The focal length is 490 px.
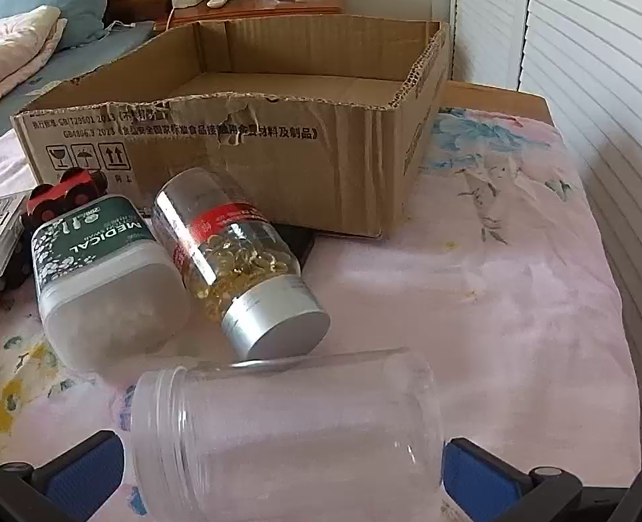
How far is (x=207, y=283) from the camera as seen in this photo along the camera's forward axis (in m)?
0.194

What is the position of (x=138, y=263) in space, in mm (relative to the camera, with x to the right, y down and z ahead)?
(-74, 0, 194)

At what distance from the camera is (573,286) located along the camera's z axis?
0.228 m

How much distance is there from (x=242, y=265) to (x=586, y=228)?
211 millimetres

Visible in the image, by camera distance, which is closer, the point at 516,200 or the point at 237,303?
the point at 237,303

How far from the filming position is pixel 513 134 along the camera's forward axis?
369 mm

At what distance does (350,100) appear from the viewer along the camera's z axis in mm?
400

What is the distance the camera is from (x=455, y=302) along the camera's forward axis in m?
0.227

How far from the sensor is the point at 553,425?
0.171 meters

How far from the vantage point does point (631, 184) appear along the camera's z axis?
0.424 metres

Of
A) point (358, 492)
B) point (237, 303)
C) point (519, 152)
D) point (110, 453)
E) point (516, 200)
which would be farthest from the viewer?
point (519, 152)

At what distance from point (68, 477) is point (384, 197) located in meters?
0.190

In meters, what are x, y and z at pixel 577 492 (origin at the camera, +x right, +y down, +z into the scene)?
(0.049, 0.042, 0.077)

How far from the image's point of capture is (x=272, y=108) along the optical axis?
22.8 cm

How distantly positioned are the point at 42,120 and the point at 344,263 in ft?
0.684

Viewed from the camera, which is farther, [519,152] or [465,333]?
[519,152]

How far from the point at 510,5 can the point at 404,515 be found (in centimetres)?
93.5

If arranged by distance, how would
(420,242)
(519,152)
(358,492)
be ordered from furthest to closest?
(519,152) > (420,242) > (358,492)

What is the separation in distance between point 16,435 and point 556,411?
22.9cm

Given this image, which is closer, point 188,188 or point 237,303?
point 237,303

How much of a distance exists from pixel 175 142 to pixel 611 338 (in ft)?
0.793

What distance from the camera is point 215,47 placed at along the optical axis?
465mm

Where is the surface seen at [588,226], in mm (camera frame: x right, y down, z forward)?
(165, -25, 275)
